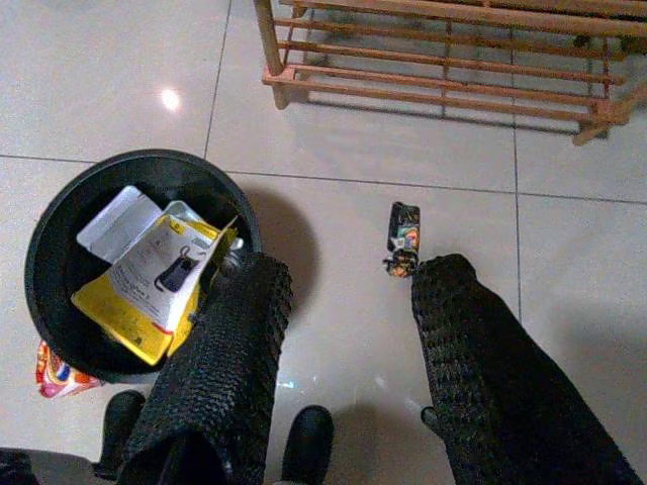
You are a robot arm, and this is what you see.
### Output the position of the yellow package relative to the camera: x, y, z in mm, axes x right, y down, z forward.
(-187, 49, 482)

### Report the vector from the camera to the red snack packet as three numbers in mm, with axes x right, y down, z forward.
(-407, 200, 632)

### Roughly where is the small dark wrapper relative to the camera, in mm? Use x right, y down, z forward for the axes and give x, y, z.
(133, -6, 660)

